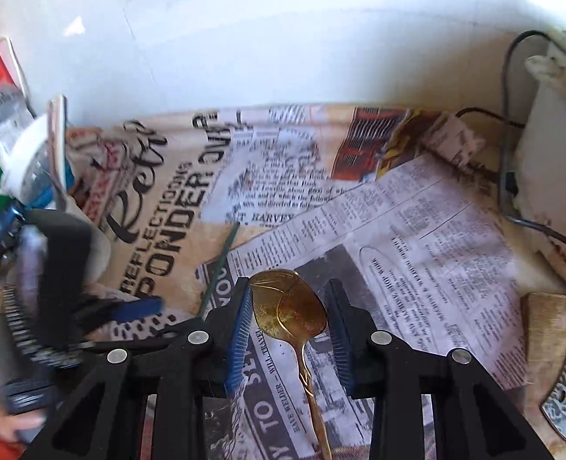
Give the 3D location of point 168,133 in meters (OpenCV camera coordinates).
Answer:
(-0.185, -0.154, 0.389)

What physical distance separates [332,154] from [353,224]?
110mm

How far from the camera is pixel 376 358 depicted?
0.231 feet

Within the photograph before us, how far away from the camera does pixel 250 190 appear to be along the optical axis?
1.041 feet

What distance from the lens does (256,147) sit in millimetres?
364

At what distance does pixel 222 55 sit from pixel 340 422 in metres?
0.410

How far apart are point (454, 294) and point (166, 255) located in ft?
0.990

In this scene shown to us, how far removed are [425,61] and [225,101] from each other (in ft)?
0.896

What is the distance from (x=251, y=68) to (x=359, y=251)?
256mm

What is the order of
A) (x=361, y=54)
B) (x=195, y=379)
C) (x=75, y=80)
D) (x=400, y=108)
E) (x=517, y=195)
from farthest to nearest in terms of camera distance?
(x=75, y=80) → (x=400, y=108) → (x=361, y=54) → (x=517, y=195) → (x=195, y=379)

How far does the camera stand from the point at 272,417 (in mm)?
181

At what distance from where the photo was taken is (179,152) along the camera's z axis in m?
0.400

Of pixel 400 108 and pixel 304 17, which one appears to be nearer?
pixel 304 17

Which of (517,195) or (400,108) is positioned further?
(400,108)

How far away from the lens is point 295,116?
1.022 ft

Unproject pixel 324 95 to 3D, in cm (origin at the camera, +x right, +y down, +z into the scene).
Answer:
(5.3, -17.1, 31.4)

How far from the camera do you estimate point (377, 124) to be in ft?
1.005

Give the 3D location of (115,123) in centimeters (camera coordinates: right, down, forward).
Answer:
(-31.9, -19.9, 41.1)

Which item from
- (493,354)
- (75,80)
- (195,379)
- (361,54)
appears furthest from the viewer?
(75,80)

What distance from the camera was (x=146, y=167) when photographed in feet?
1.304

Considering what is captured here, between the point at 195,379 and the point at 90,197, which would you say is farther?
the point at 90,197

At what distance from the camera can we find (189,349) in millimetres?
72

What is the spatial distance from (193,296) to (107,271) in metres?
0.144
